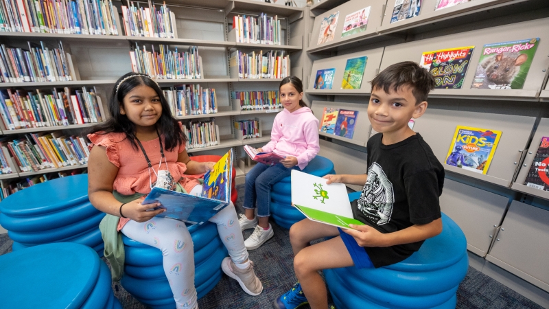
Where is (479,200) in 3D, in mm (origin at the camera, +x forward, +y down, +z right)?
(1389, 296, 1310)

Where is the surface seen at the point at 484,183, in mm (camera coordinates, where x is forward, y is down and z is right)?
(1540, 207, 1486)

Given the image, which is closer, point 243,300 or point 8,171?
point 243,300

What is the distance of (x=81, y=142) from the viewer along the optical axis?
2041 millimetres

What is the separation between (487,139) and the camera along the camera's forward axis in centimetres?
130

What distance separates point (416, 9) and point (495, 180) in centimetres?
124

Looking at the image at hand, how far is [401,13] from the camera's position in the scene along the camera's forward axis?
1645mm

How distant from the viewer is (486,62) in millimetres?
1264

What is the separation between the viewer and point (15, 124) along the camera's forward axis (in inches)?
71.8

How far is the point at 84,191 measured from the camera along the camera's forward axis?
140 centimetres

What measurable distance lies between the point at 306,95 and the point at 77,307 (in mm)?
2665

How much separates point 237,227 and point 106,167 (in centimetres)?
69

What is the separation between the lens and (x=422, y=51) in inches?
61.6

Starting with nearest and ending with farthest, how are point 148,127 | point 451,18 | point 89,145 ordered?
point 89,145 < point 148,127 < point 451,18

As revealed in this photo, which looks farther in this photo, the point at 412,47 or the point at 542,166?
the point at 412,47

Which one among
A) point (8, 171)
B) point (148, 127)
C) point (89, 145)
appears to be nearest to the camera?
point (89, 145)

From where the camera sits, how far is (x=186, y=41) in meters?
2.10

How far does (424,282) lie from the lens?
840 millimetres

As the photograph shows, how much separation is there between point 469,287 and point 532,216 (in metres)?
0.54

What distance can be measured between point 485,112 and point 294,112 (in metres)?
1.32

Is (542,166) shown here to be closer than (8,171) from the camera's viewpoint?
Yes

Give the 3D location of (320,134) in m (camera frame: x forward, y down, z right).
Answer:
(2.71, -0.24, 0.58)

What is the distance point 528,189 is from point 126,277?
2136mm
